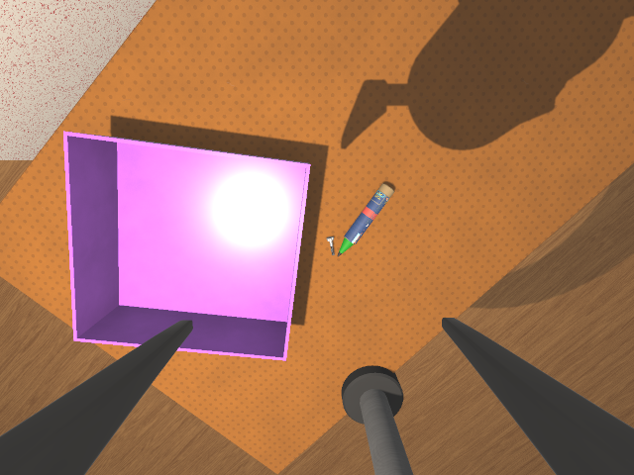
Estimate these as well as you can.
Depth-wise, along the approach, the bin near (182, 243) lies in front of the fingers by 30.1 cm.
The axial distance from the jaws to point (116, 313) is 28.2 cm.
Measured along the approach axis, the fingertips are short of the marker by 29.1 cm.
Relative to the gripper's fingertips, point (337, 222) is positioned 2.7 cm right, 0.2 cm up and 30.8 cm forward.
The TCP must translate sideways to align with the bin, by 17.4 cm left.
Of the bolt and point (436, 323), the fingers are closer to the bolt.
